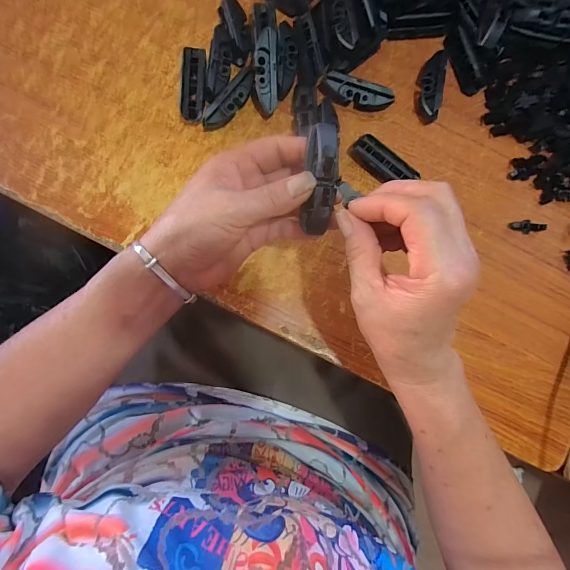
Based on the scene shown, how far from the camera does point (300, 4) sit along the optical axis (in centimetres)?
36.0

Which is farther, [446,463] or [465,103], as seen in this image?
[465,103]

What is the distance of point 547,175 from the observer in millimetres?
366

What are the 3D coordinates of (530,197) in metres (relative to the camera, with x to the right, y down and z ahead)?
(0.252, -0.090, 0.366)

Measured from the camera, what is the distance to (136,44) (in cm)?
35.4

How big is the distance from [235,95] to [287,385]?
32.1 cm

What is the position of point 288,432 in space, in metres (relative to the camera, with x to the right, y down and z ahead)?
(0.003, 0.153, 0.368)

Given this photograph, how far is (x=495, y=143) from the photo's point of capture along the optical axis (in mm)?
374

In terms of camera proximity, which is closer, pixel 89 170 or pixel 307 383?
pixel 89 170

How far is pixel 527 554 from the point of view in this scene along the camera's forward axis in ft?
0.782

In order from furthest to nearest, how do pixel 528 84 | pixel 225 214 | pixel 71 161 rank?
pixel 528 84
pixel 71 161
pixel 225 214

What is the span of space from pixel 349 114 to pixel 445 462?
1.049 ft

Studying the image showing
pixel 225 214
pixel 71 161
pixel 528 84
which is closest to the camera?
pixel 225 214

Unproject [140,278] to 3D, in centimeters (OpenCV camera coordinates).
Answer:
(-9.7, -0.4, 23.9)

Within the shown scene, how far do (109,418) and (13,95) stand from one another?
1.064ft

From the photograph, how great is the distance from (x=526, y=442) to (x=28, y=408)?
414 millimetres

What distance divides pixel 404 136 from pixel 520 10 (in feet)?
0.538

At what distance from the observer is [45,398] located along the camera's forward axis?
0.795ft

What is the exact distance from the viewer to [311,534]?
216mm

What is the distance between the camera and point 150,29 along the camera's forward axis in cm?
35.9

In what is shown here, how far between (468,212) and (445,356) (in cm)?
18.0

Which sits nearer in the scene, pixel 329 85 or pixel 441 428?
pixel 441 428

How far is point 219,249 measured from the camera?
243 mm
